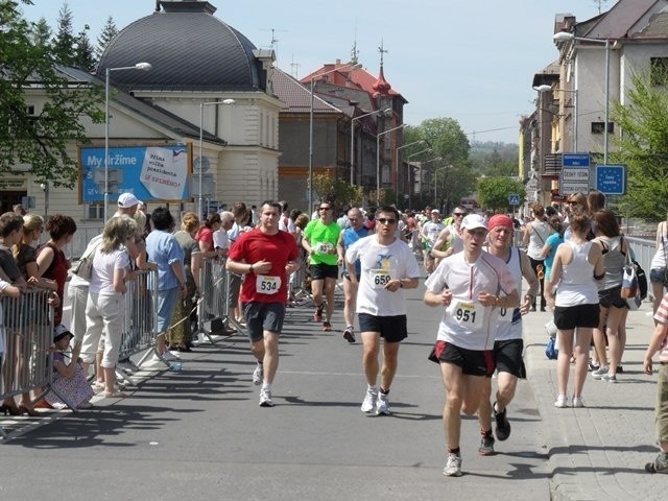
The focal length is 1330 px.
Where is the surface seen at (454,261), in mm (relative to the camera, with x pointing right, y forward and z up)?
(807, 8867, -73)

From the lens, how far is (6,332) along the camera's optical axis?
10281 millimetres

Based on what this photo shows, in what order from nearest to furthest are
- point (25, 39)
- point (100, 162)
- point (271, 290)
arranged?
point (271, 290) < point (100, 162) < point (25, 39)

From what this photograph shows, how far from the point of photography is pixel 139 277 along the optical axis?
45.3ft

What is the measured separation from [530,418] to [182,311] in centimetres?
612

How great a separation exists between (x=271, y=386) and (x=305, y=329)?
24.5 ft

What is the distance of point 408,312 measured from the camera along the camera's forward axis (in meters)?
24.7

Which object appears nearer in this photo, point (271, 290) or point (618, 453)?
point (618, 453)

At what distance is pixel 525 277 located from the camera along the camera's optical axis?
1032cm

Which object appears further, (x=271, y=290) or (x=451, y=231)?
(x=451, y=231)

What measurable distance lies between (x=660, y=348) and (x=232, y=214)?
11961 mm

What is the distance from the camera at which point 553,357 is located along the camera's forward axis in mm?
15328

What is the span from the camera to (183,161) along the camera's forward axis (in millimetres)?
34000

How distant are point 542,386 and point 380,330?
212cm

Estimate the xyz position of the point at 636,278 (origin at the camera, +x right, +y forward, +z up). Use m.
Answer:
(3.05, 13.38, -0.28)

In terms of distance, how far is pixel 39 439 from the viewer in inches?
391

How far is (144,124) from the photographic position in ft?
226

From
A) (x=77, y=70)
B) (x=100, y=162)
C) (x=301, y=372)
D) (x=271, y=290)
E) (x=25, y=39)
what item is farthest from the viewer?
(x=77, y=70)

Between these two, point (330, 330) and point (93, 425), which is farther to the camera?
point (330, 330)

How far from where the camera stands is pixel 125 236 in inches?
482

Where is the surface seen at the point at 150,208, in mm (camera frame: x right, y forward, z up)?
(-9097, 65812, 2099)

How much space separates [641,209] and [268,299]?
105 ft

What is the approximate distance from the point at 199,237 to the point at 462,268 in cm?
1066
